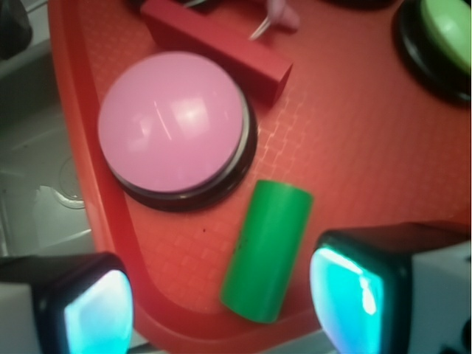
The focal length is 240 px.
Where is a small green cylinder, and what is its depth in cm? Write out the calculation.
Position in the image: (268, 250)
Edge pixels: (245, 318), (287, 183)
Span in the image = sqrt((287 - 245)^2 + (318 - 183)^2) = 141 px
Real span ≈ 6.4 cm
Depth = focal length * real span / span in the image = 240 * 6.4 / 141 = 10.9 cm
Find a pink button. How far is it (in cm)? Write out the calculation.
Position in the image: (171, 120)
Edge pixels: (118, 174), (223, 70)
Span in the image = sqrt((223 - 118)^2 + (174 - 70)^2) = 148 px
Real span ≈ 6.9 cm
Depth = focal length * real span / span in the image = 240 * 6.9 / 148 = 11.2 cm
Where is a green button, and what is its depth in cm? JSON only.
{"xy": [449, 22], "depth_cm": 11.6}
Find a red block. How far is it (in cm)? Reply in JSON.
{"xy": [214, 43], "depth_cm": 12.3}
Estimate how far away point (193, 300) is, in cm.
13.2
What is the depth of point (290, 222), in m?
0.109
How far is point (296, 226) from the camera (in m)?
0.111
